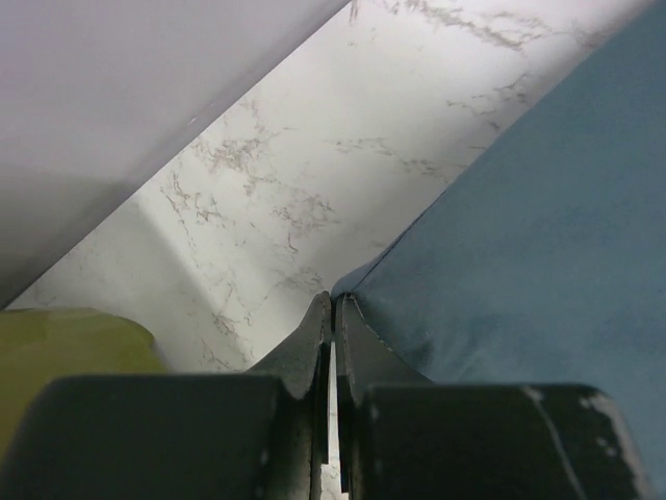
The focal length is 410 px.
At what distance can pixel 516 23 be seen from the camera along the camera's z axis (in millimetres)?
258

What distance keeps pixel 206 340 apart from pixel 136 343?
4.5 centimetres

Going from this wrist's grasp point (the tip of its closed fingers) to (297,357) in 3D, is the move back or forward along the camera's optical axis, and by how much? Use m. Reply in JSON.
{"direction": "back", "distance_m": 0.061}

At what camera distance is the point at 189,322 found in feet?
0.946

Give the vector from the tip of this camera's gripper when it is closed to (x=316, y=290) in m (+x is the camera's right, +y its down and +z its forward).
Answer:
(-0.013, 0.007, 0.125)

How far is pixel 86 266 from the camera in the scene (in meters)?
0.302

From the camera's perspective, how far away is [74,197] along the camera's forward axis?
0.273m

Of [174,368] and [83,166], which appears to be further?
[174,368]

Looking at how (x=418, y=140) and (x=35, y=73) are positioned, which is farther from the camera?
(x=418, y=140)

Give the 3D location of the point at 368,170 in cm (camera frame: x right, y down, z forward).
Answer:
(2.0, -5.4, 27.1)

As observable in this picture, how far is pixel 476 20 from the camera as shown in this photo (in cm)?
26.2

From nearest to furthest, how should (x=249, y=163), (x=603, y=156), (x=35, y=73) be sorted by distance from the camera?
(x=35, y=73)
(x=603, y=156)
(x=249, y=163)

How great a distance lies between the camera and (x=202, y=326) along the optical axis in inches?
11.29

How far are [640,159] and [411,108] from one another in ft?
0.459

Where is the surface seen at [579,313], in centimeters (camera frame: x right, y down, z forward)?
(14.7, 3.8, 24.8)

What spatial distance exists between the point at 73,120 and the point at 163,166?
81 millimetres

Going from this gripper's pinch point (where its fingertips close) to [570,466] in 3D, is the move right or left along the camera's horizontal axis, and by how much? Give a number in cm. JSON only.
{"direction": "right", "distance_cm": 1.9}

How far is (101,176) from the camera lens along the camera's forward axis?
272mm

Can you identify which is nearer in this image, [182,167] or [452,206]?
[452,206]

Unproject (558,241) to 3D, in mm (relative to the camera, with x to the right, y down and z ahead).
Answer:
(135, -7, 249)

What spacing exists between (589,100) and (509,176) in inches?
2.47

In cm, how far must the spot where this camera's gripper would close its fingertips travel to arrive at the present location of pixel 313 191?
14.1

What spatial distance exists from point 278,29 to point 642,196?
249mm

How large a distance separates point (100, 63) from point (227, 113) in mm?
97

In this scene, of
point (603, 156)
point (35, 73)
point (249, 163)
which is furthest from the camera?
point (249, 163)

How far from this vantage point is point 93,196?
0.285 metres

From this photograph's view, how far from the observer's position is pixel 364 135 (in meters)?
0.272
